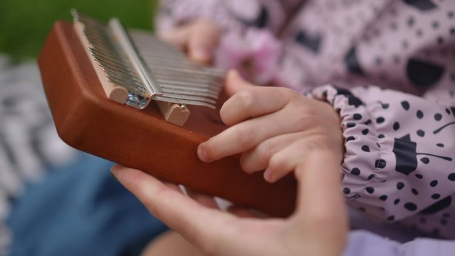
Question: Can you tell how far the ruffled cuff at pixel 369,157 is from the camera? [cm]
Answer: 33.1 centimeters.

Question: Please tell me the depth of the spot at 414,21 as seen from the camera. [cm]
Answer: 42.5 centimeters.

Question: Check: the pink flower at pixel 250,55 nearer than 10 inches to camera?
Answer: No.

